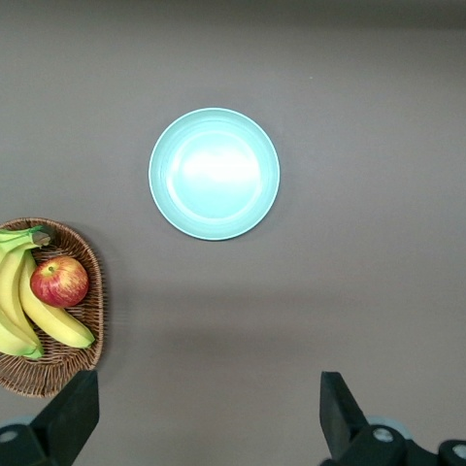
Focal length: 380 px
Q: Which way does the red apple travel if it's shoved outward, away from the photo's middle, right or left?
A: Left.
Q: Counting everything to the gripper's left as seen by the camera, is the red apple one of the things counted?
A: Yes.
